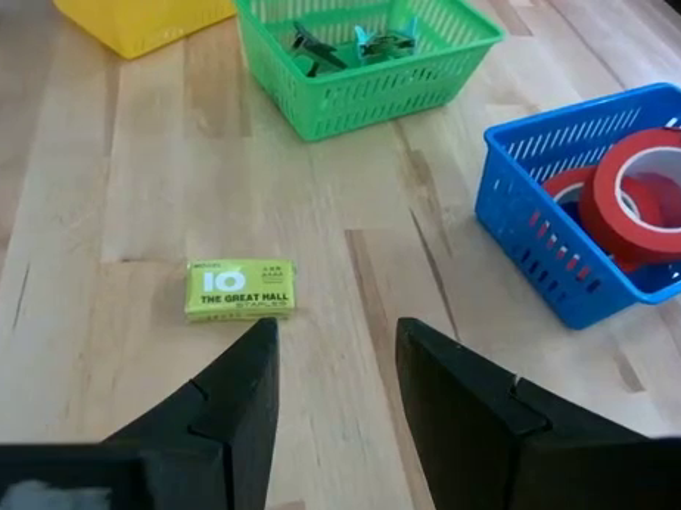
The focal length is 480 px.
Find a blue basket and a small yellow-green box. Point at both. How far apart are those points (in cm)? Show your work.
Blue basket: pixel (559, 140), depth ~ 28.3 cm
Small yellow-green box: pixel (238, 288), depth ~ 23.1 cm
Difference in the image plane ~ 20.1 cm
Depth difference = 28.3 - 23.1 = 5.2 cm
Total distance = sqrt(difference in the image plane**2 + depth difference**2) = sqrt(20.1**2 + 5.2**2) = 20.8 cm
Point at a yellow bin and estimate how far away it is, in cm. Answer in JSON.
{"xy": [136, 24], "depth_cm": 32.8}
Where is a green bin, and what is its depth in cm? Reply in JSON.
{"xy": [336, 102], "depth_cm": 29.1}
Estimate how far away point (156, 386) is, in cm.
21.4
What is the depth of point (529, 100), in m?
0.370
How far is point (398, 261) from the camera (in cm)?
26.8
